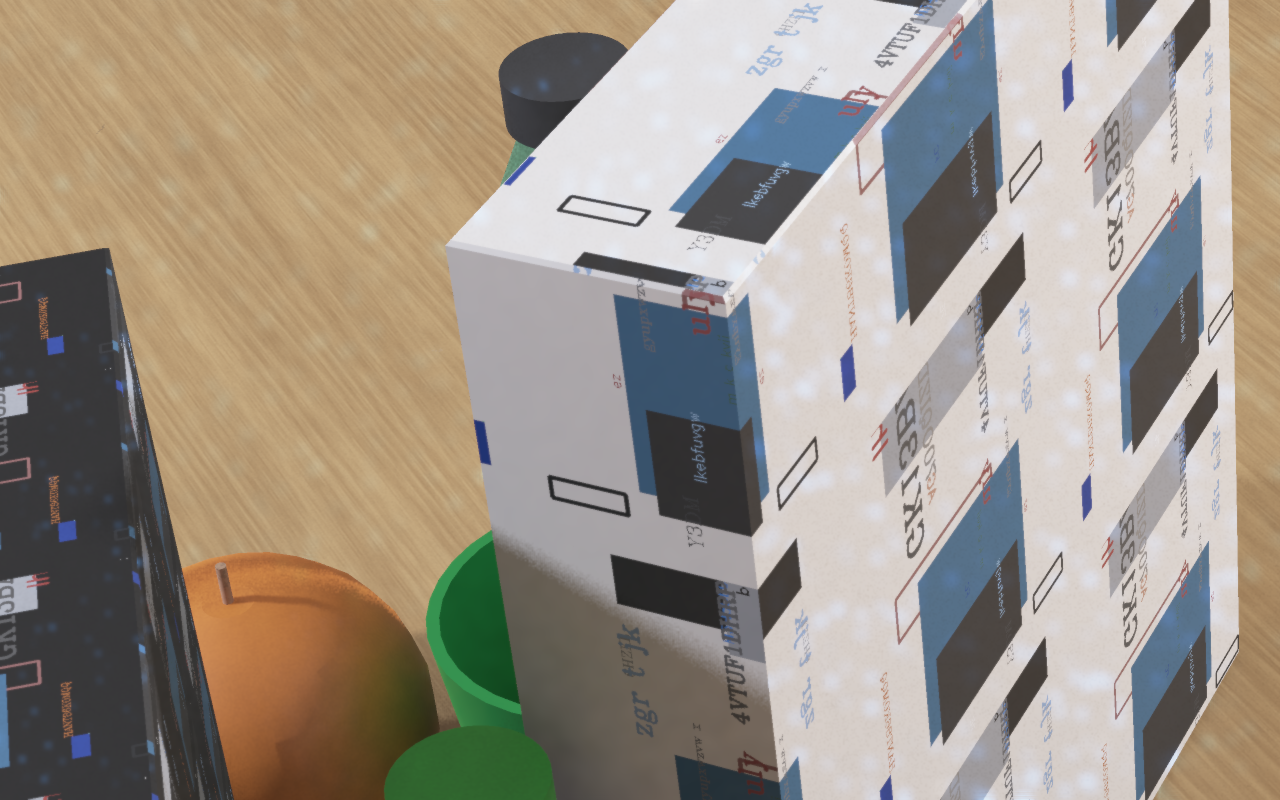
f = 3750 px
Is the point at column 1098, row 569 further back in the scene than the point at column 24, row 755? yes
Judge whether the point at column 183, row 720 lies more than 200 centimetres away from the camera. no
Can you tell how far the point at column 1121, row 545 is from the camera? 81.2 centimetres
Does the point at column 29, row 277 sit beyond the 100 centimetres mark from the camera? no
How far from the camera would you say the point at column 210, row 736 is? 73.5 centimetres
In this picture, how far from the camera is the point at column 826, row 545? 66.3 centimetres
